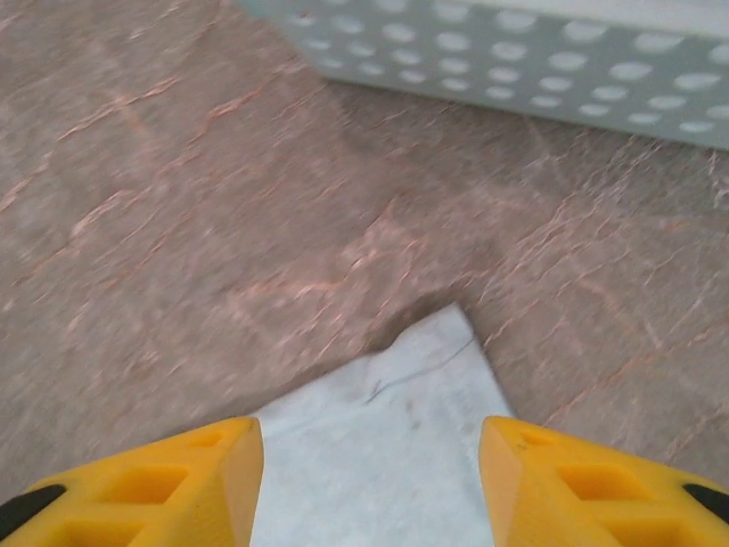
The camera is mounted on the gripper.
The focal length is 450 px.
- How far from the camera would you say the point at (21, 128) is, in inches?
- Depth: 8 inches.
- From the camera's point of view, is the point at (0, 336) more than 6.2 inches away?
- Yes.
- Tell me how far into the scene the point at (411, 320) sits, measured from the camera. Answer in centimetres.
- Looks like 17 centimetres.
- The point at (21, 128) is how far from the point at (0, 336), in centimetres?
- Around 10 centimetres.
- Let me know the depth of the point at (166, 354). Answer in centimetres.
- About 20 centimetres from the camera.
